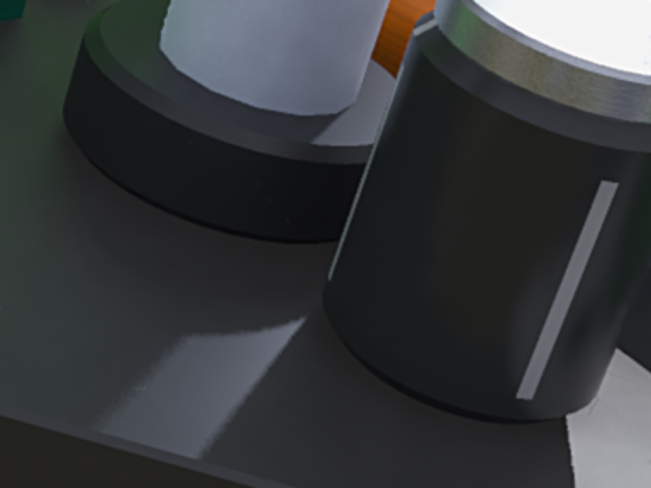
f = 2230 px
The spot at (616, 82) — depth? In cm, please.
Roughly 57.5 cm.

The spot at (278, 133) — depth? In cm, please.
Roughly 67.0 cm.

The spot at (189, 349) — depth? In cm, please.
Roughly 61.2 cm.

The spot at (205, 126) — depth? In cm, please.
Roughly 66.4 cm.

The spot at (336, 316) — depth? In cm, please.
Roughly 63.3 cm.

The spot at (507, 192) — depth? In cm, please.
Roughly 58.7 cm.

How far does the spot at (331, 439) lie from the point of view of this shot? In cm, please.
Roughly 59.3 cm.

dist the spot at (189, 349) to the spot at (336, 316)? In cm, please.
Roughly 4.6 cm.

